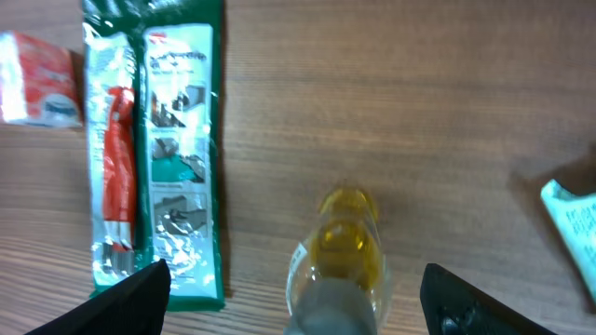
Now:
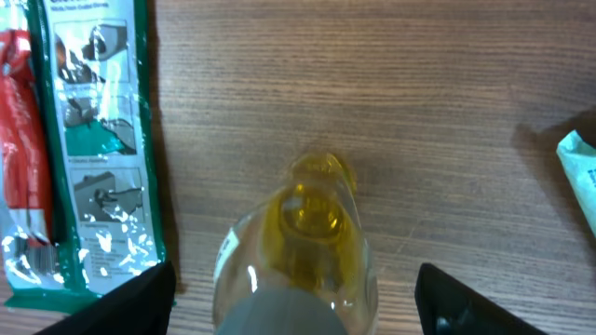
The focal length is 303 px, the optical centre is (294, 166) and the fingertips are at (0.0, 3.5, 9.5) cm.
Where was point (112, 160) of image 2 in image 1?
[185, 186]
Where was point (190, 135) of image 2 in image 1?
[246, 169]
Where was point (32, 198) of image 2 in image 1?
[122, 213]
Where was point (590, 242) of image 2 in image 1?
[576, 272]
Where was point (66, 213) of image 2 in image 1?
[145, 226]
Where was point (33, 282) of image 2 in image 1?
[113, 280]
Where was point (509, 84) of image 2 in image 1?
[503, 140]
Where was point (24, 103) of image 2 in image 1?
[125, 141]
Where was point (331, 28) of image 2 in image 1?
[361, 91]
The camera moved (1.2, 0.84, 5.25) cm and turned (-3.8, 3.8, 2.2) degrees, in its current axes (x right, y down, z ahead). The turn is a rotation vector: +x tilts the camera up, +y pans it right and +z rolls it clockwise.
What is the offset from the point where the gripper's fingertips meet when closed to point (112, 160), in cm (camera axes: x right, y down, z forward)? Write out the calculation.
In image 1: (185, 186)
Lens distortion: small
With the camera's turn undone = (185, 186) rotated by (3.8, -3.8, -2.2) degrees = (163, 171)
Parallax in x = 163 - 112 = 51 px
Pixels from centre = 163 - 294 = -131 px
Depth = (focal length * move right - pixels from centre * move ahead) / parallax = (303 * 1.2 - (-131) * 5.25) / 51 = (363.6 - (-687.75)) / 51 = 1051.35 / 51 = 20.6 cm
Right of the camera = (x - centre x) * depth / focal length = (112 - 294) * 20.6 / 303 = -12.4 cm
Down from the camera = (y - centre y) * depth / focal length = (160 - 166) * 20.6 / 303 = -0.4 cm
Offset = (right, down, depth) - fingertips = (-12.4, -0.4, 20.6) - (0.0, 3.5, 9.5) = (-12.4, -3.9, 11.1) cm
Between the fingers? no
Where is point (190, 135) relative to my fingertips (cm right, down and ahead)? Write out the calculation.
In image 1: (246, 169)
Lens distortion: small
With the camera's turn undone = (246, 169) rotated by (3.8, -3.8, -2.2) degrees = (225, 151)
Parallax in x = 225 - 190 = 35 px
Pixels from centre = 225 - 294 = -69 px
Depth = (focal length * move right - pixels from centre * move ahead) / parallax = (303 * 1.2 - (-69) * 5.25) / 35 = (363.6 - (-362.25)) / 35 = 725.85 / 35 = 20.7 cm
Right of the camera = (x - centre x) * depth / focal length = (190 - 294) * 20.7 / 303 = -7.1 cm
Down from the camera = (y - centre y) * depth / focal length = (135 - 166) * 20.7 / 303 = -2.1 cm
Offset = (right, down, depth) - fingertips = (-7.1, -2.1, 20.7) - (0.0, 3.5, 9.5) = (-7.1, -5.6, 11.2) cm
Between the fingers? no
